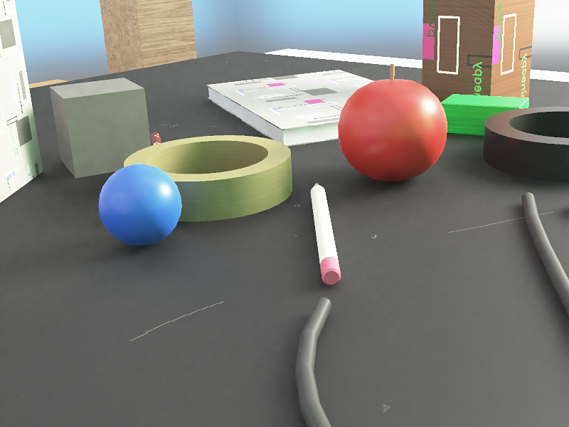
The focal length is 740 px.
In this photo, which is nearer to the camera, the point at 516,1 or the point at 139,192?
the point at 139,192

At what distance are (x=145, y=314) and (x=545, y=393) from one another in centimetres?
16.4

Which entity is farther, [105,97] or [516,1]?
[516,1]

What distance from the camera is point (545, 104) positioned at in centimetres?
65.9

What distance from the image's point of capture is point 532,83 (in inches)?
29.64

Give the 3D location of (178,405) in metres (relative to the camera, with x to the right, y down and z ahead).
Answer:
(-0.036, 0.066, 0.254)

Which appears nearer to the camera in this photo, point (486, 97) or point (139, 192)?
point (139, 192)

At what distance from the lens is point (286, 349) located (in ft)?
0.935

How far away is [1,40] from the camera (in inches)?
18.63

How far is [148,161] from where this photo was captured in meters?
0.464

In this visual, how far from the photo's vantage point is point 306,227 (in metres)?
0.405

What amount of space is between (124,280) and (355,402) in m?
0.147

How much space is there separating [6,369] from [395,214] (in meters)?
0.225

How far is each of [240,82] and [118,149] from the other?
265 mm

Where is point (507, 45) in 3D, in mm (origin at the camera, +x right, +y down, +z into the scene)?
(188, -142, 621)

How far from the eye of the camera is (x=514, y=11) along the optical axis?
61.8cm

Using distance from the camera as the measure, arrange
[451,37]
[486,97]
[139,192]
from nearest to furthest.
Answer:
[139,192]
[486,97]
[451,37]

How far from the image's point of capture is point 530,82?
75.7 cm

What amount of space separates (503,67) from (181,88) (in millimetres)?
359

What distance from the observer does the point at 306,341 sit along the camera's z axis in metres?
0.277

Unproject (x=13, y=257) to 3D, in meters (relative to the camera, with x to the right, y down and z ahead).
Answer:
(-0.141, 0.023, 0.385)

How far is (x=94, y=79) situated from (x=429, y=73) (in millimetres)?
446

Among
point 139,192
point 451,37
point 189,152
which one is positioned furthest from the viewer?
point 451,37
